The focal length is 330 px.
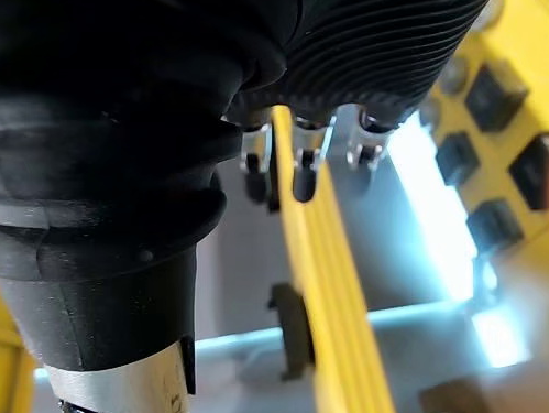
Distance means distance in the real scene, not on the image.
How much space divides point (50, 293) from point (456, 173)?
3.121 feet

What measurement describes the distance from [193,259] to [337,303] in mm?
379

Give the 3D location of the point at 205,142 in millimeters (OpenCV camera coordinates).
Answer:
(-14, -13, 67)

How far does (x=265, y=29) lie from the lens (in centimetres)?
6.8

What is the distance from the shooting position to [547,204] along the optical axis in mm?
629

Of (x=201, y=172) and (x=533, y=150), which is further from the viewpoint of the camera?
(x=533, y=150)

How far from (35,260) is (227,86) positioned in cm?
4.8

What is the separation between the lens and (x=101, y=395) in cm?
7.5

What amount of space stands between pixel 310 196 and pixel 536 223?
67.3 centimetres

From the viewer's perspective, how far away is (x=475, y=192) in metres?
0.808

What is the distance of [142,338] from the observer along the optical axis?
0.076 meters

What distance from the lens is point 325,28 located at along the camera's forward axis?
8.5cm

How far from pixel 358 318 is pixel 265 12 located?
413 millimetres

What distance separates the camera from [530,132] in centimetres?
64.9

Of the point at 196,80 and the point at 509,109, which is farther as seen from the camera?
the point at 509,109

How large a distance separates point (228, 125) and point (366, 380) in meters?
0.401

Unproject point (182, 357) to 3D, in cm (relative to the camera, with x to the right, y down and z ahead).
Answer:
(-2.6, 4.2, 8.7)

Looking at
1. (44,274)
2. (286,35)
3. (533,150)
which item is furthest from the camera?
(533,150)

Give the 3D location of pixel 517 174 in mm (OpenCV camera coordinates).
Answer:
(484, -61, 689)

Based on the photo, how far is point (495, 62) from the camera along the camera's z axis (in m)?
0.712

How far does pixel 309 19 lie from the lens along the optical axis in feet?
0.263

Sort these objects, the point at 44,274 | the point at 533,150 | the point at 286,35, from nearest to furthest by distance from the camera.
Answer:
the point at 44,274 < the point at 286,35 < the point at 533,150
